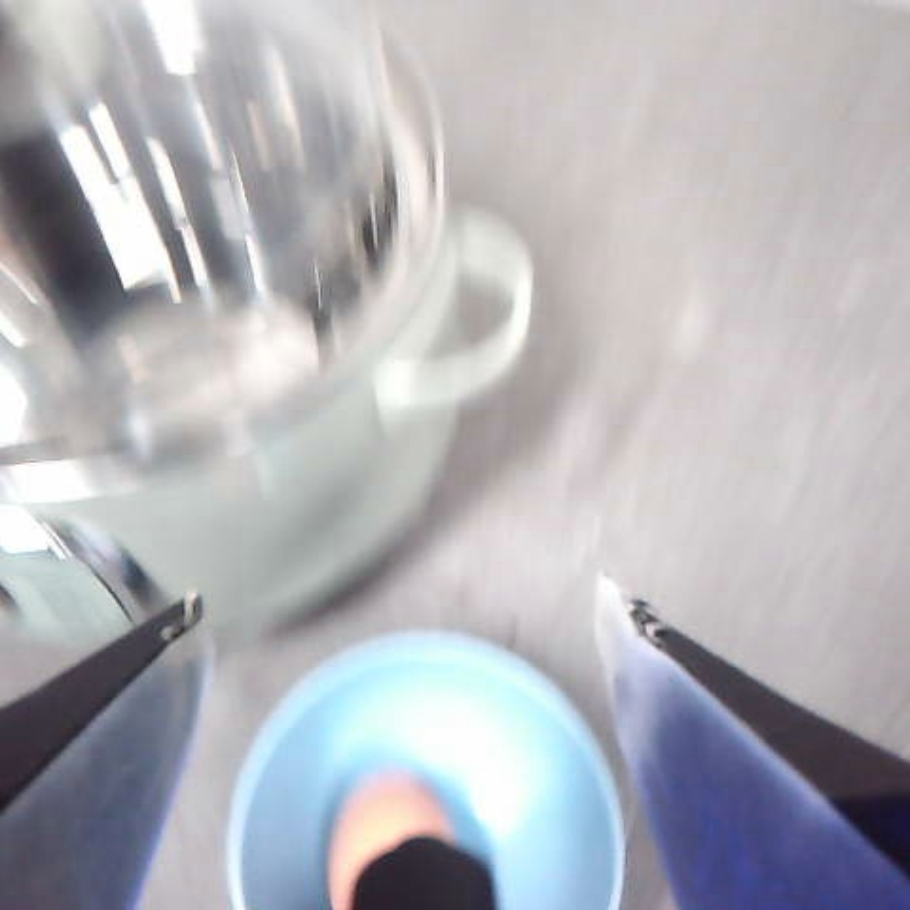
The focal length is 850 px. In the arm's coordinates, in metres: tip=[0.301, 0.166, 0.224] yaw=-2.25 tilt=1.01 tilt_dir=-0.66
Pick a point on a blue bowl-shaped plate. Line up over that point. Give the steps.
Blue bowl-shaped plate: at (452, 709)
Where the gripper would land: (417, 864)
Gap right in the image ~ 0.013 m
Gap up in the image ~ 0.051 m
Image right, in the arm's axes = (cos(yaw), sin(yaw)) = (cos(-2.25), sin(-2.25)) = (-0.628, -0.778)
Image up, in the arm's axes = (-sin(yaw), cos(yaw)) = (0.778, -0.628)
Move = gap right * image right + gap up * image up = 0.013 * (-0.628, -0.778) + 0.051 * (0.778, -0.628) = (0.032, -0.042) m
Target = tip + move = (0.301, 0.166) + (0.032, -0.042) = (0.333, 0.124) m
Length of the move = sqrt(0.032**2 + (-0.042)**2) = 0.053 m
Already lined up (within 0.02 m)? 0.053 >= 0.02, so no
